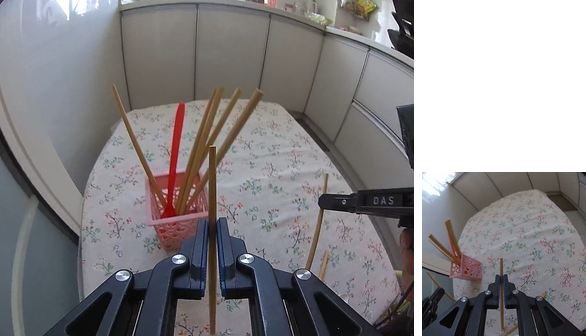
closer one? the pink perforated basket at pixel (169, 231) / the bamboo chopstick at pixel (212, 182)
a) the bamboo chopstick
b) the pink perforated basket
a
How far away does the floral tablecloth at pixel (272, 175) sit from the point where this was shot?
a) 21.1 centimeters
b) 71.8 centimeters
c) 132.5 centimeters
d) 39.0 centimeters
d
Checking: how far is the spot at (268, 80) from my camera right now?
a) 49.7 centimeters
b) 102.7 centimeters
b
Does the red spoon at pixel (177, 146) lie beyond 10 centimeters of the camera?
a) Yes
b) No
a
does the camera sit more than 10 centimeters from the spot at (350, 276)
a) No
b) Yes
b
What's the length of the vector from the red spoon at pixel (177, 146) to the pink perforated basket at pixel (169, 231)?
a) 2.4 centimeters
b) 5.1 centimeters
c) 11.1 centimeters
c
